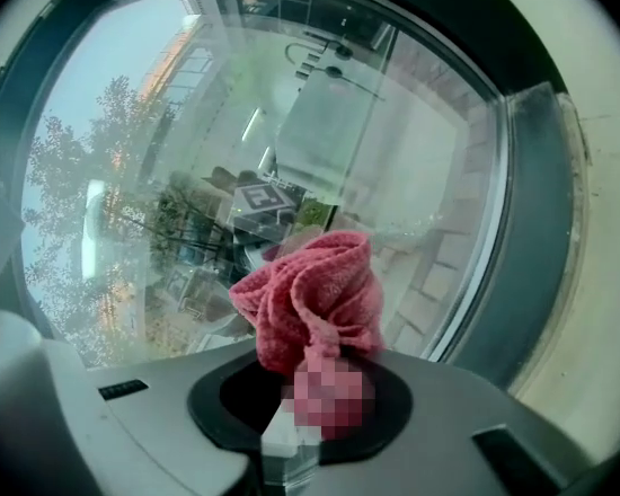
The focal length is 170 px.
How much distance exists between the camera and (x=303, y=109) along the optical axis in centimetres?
70.6

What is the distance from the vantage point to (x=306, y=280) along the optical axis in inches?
3.24

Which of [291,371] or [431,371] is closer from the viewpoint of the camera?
[431,371]

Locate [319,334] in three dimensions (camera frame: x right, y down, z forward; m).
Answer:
(0.005, 0.040, 0.073)

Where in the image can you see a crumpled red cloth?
[316,299]

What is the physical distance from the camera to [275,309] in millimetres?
78

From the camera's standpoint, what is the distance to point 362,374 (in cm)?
6.1

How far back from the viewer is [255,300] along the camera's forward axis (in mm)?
87

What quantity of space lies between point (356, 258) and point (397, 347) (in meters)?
0.54

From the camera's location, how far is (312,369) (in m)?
0.07

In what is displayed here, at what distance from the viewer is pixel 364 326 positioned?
84 millimetres

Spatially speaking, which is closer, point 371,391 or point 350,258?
point 371,391

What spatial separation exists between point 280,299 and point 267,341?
0.02 meters

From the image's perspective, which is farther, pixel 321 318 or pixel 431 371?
pixel 321 318

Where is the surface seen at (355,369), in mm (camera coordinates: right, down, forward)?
(21, 54, 64)

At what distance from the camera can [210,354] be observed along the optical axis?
6.5 centimetres
